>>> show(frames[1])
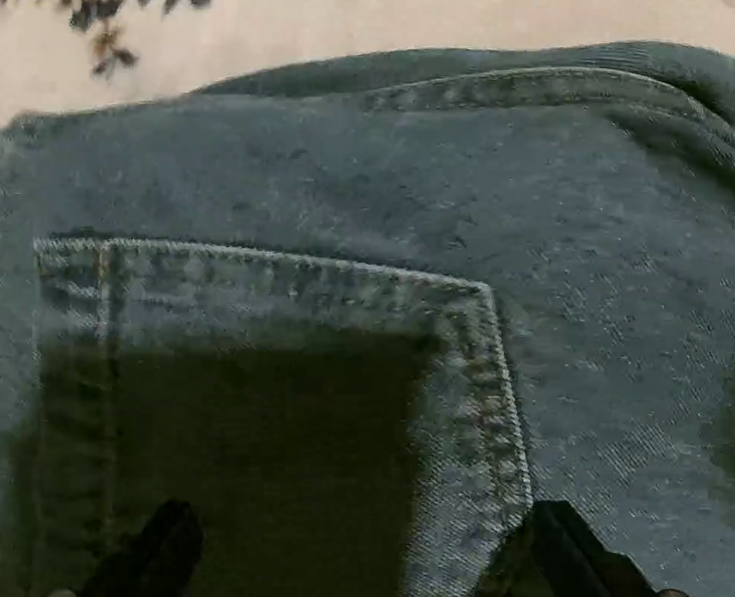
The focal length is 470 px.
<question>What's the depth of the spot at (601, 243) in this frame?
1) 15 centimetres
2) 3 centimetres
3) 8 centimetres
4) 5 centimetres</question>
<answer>1)</answer>
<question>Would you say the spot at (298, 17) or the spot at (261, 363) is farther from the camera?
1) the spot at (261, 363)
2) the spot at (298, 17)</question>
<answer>2)</answer>
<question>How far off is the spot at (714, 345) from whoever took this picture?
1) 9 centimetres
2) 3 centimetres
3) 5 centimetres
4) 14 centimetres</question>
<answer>4)</answer>
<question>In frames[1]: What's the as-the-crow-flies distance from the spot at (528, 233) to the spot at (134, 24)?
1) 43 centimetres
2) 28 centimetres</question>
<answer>2)</answer>
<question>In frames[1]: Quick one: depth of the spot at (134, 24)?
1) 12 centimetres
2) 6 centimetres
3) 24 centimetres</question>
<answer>3)</answer>
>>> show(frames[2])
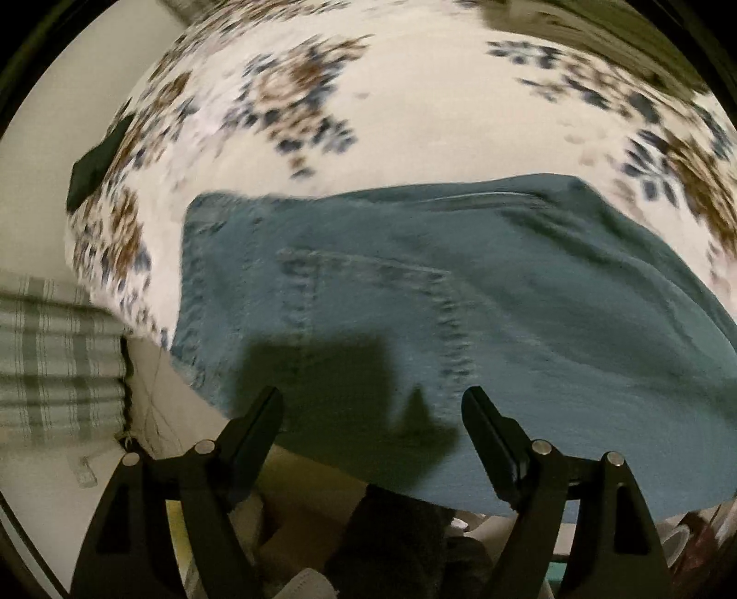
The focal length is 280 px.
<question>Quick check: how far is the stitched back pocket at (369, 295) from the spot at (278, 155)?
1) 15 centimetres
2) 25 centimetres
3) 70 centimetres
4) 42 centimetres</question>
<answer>1)</answer>
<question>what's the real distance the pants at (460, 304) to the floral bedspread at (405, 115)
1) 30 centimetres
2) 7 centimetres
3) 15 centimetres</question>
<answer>3)</answer>
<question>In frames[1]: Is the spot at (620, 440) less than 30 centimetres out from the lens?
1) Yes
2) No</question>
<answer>1)</answer>
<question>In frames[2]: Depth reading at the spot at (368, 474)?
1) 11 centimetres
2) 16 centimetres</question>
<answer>2)</answer>
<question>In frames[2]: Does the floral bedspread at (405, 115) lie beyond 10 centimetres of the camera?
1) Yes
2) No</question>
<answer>1)</answer>
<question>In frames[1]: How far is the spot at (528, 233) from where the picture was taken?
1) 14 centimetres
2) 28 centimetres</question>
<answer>1)</answer>
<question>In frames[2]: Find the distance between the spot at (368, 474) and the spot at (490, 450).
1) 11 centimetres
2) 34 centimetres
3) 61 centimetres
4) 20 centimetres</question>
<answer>1)</answer>
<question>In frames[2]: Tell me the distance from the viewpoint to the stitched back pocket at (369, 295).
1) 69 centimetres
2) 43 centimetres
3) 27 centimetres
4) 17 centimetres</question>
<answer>4)</answer>
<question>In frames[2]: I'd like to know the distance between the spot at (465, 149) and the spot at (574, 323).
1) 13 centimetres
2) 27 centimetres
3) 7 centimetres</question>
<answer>1)</answer>
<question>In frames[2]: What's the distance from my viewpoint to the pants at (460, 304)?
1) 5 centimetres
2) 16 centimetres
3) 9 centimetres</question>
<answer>2)</answer>
